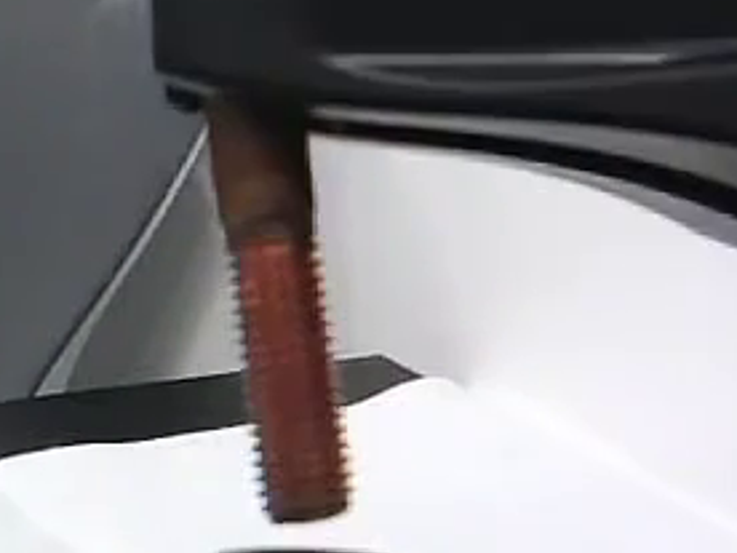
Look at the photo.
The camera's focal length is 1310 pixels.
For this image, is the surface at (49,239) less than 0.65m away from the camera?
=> No
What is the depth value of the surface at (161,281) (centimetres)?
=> 108.0cm
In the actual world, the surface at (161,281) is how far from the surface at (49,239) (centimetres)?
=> 14.9cm
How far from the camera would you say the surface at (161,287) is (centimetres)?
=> 108.0cm
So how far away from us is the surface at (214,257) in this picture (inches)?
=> 40.9in
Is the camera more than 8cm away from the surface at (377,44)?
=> Yes
